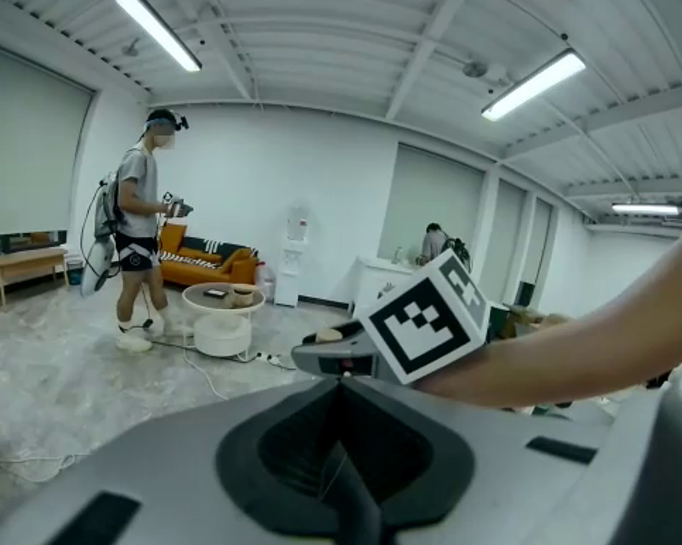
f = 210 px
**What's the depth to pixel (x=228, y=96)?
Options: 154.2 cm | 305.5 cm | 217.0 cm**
217.0 cm

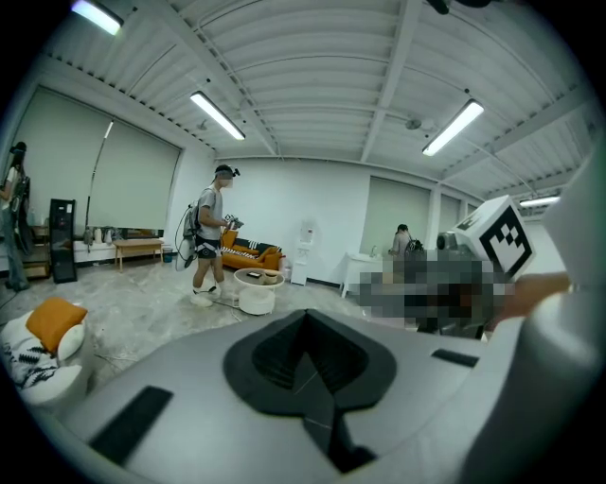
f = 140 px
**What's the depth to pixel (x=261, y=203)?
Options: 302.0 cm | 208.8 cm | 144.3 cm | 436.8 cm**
302.0 cm

